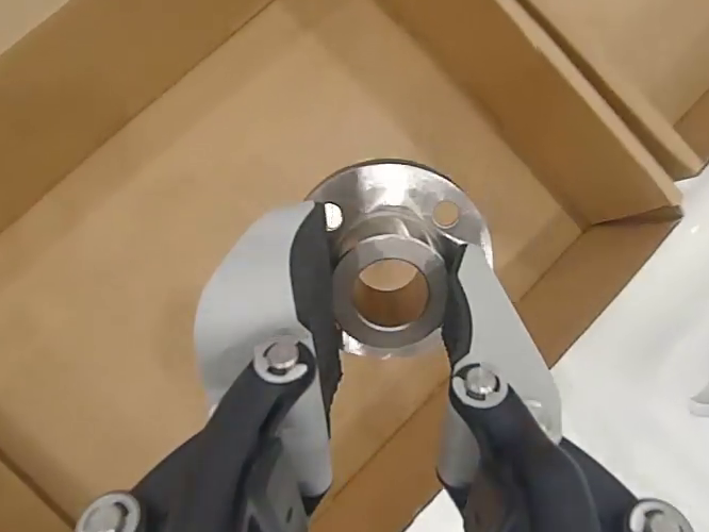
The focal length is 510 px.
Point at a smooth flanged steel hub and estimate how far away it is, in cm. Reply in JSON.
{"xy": [397, 229], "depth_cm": 12.3}
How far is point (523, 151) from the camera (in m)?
0.271
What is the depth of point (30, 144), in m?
0.214
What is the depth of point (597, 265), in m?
0.239
